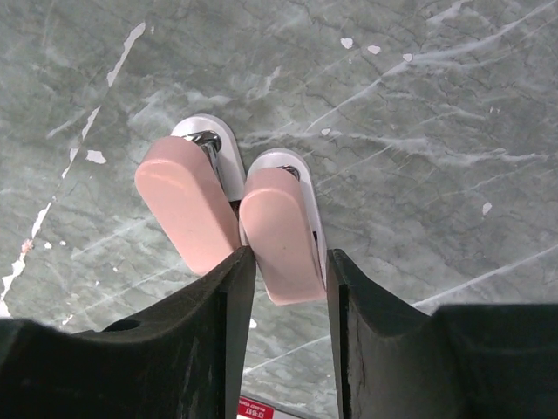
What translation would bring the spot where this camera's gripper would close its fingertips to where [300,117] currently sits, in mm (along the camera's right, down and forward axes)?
(5, -56, 8)

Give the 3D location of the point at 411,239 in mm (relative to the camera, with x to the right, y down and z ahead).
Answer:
(62, 14, 173)

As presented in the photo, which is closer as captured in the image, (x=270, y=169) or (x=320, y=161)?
(x=270, y=169)

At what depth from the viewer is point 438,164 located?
6.20 inches

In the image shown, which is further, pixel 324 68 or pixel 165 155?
pixel 324 68

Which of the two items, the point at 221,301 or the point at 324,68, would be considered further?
the point at 324,68

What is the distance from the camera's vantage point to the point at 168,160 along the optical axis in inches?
4.88

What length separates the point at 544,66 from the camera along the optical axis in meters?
0.137

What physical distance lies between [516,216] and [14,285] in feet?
0.854

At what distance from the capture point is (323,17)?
0.465 feet

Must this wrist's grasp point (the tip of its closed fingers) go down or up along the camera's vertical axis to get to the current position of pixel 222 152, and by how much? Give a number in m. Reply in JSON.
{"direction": "up", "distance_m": 0.042}

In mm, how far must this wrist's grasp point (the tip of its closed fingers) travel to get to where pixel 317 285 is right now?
18

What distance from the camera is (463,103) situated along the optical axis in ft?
0.480

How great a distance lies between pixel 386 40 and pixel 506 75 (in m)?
0.049

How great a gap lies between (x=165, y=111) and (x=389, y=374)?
14.6cm

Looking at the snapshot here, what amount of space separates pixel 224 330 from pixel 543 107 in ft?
0.479

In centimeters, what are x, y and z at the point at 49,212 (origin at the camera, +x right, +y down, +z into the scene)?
(-11.3, 0.1, 19.4)

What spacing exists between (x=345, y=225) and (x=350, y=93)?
2.33 inches

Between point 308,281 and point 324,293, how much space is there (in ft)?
0.040

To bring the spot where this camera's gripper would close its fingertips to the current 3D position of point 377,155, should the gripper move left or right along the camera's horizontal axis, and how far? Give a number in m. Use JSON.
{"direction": "right", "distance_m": 0.038}

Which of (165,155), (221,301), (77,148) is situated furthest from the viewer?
(77,148)

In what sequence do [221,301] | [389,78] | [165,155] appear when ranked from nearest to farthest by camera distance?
[221,301] → [165,155] → [389,78]

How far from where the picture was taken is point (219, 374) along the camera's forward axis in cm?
8.7

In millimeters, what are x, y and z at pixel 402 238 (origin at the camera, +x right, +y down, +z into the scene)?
(58, 14, 173)

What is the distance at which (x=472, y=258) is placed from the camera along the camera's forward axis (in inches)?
6.79

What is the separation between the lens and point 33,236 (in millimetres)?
201

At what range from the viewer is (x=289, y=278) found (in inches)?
5.99
